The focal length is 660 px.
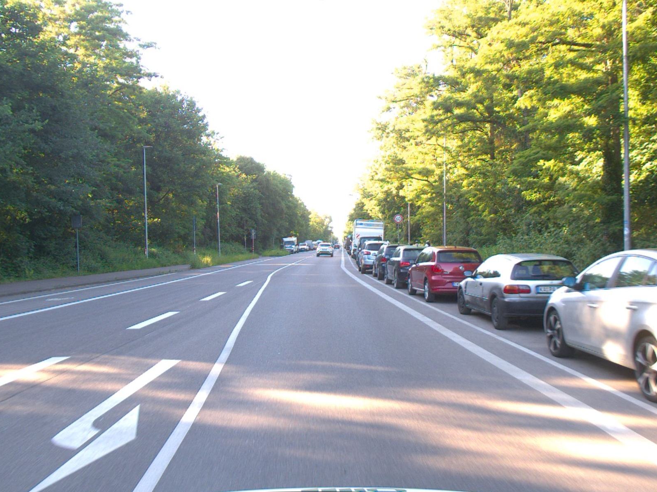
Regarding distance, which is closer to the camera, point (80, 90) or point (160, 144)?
point (80, 90)

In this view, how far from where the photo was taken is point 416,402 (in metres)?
6.54

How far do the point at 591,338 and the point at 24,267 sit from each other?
28614 millimetres

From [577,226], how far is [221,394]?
842 inches

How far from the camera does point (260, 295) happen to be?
1924 cm

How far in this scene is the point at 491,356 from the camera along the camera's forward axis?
9.16 metres

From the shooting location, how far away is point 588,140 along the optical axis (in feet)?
62.5

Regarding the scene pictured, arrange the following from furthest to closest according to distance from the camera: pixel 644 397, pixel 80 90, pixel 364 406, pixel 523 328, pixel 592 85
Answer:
pixel 80 90, pixel 592 85, pixel 523 328, pixel 644 397, pixel 364 406

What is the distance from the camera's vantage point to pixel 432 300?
17.7 metres

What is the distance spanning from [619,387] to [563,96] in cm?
1414

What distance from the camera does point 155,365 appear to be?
27.3 feet

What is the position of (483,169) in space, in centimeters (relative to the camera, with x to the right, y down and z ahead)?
(910, -426, 3889)

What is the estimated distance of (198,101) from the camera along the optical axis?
2354 inches

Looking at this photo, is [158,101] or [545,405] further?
[158,101]

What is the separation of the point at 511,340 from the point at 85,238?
33.2m

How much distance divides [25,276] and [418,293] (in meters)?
19.9

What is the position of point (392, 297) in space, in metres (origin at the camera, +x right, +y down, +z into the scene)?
(1.81, 1.38, 18.73)

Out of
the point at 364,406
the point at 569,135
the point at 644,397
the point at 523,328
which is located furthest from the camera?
the point at 569,135

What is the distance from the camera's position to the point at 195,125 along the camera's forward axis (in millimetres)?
58702

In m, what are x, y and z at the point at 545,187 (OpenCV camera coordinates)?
(9.57, -2.48, 29.44)

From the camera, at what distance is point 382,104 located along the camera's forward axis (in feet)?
249

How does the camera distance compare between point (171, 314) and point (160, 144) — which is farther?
point (160, 144)

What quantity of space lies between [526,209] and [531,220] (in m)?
1.35
